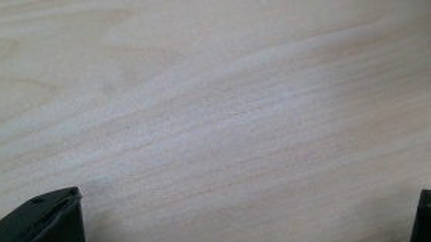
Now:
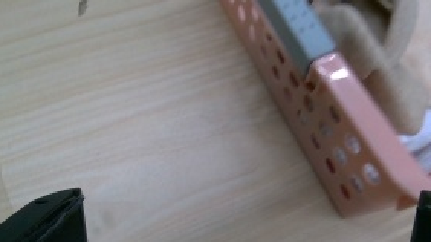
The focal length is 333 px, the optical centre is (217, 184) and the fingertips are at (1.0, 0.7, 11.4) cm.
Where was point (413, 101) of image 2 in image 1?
out of view
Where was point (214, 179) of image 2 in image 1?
[311, 27]
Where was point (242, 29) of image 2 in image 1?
out of view
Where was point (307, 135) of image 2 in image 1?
out of view
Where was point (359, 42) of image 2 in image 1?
out of view
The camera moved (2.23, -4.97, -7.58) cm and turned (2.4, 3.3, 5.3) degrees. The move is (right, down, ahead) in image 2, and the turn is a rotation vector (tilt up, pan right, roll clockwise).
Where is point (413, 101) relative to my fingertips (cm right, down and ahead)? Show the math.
Match in image 1: out of view, so can't triangulate
Depth by eye ≈ 14.9 cm
Right of the camera = (x - centre x) × depth / focal length = (413 - 217) × 14.9 / 333 = 8.8 cm
Down from the camera = (y - centre y) × depth / focal length = (101 - 184) × 14.9 / 333 = -3.7 cm
Offset = (right, down, depth) - fingertips = (8.8, -3.7, 14.9) - (1.0, 0.7, 11.4) = (7.8, -4.4, 3.5) cm
Between the fingers? no
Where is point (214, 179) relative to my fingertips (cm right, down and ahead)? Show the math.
Match in image 1: (311, 27)
Lens distortion: small
Without the rotation = (311, 27) rotated by (-2.4, -3.3, -5.3) degrees = (275, 39)
Shift in y = 39 - 179 = -140 px
Pixels from centre = 39 - 184 = -145 px
Depth = (focal length × move down - pixels from centre × move ahead) / shift = (333 × (-4.97) - (-145) × (-7.58)) / (-140) = (-1655.01 - 1099.1) / (-140) = -2754.11 / (-140) = 19.7 cm
Right of the camera = (x - centre x) × depth / focal length = (214 - 217) × 19.7 / 333 = -0.2 cm
Down from the camera = (y - centre y) × depth / focal length = (179 - 184) × 19.7 / 333 = -0.3 cm
Offset = (right, down, depth) - fingertips = (-0.2, -0.3, 19.7) - (1.0, 0.7, 11.4) = (-1.2, -1.0, 8.3) cm
Between the fingers? no
